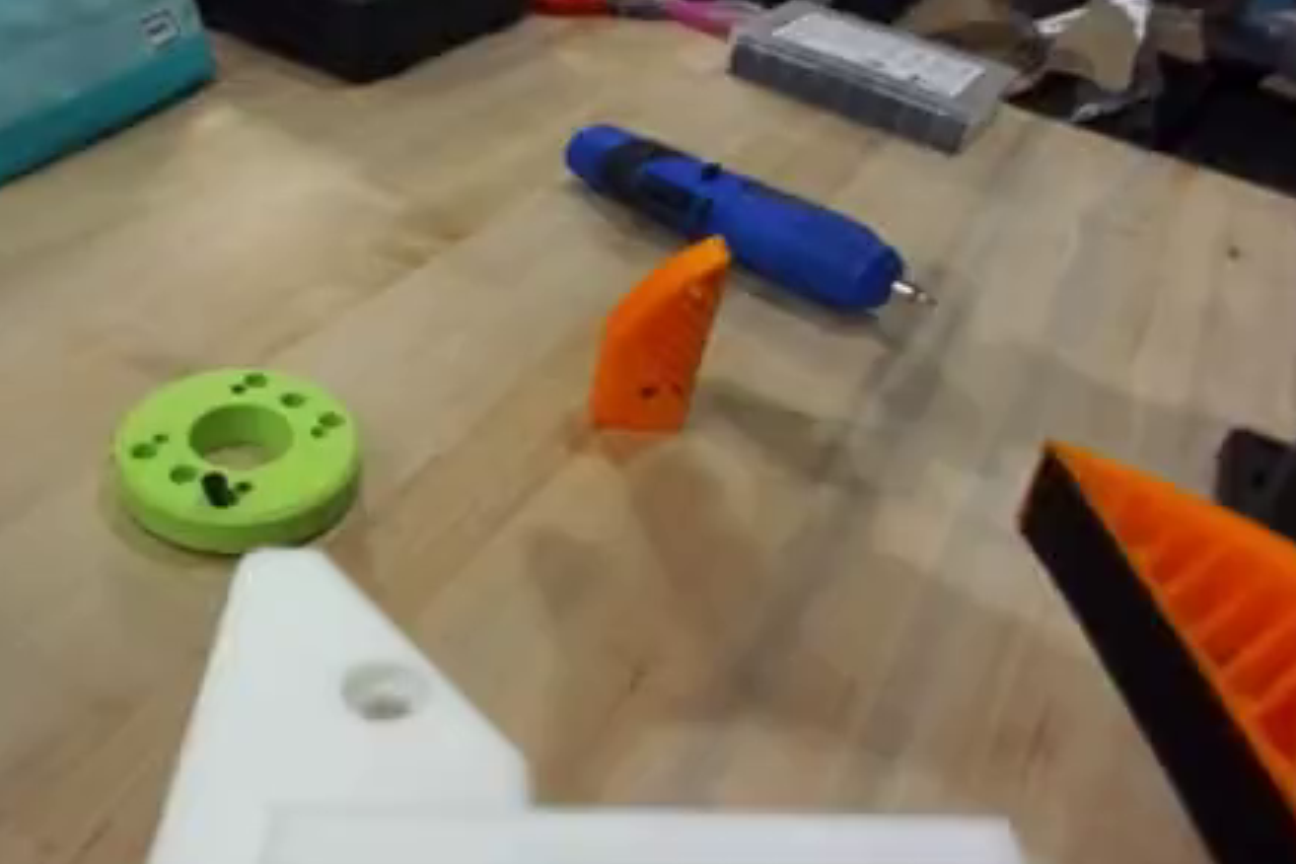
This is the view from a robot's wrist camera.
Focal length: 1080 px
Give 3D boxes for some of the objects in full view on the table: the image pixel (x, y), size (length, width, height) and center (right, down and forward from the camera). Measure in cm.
- green round disc: [220, 460]; [8.3, 8.0, 2.7]; [-15.0, 1.2, 38.1] cm

